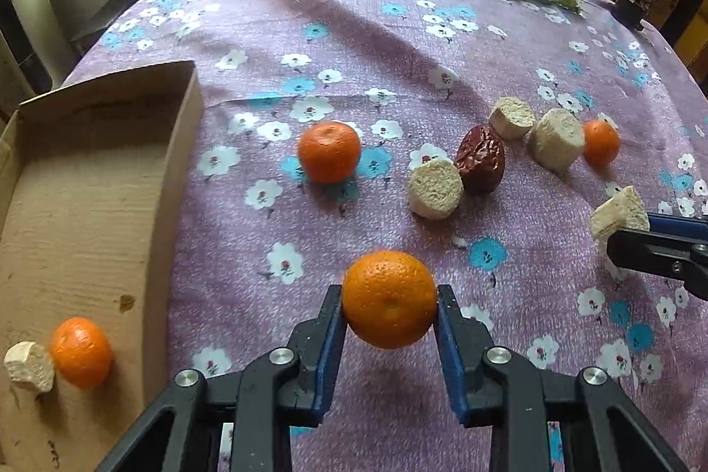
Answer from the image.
Query: Can you tell me if the mandarin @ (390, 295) is right or left of the cardboard tray @ (119, 148) in this shot?
Result: right
Query: Is the mandarin under 1 cm wide?
Result: no
Query: If the cardboard tray @ (119, 148) were slid to the mandarin, which way would it move in the image, down or up?
Result: down
Query: When the cardboard tray @ (119, 148) is moved over to the mandarin, does it end up farther from the camera or closer to it?
Result: closer
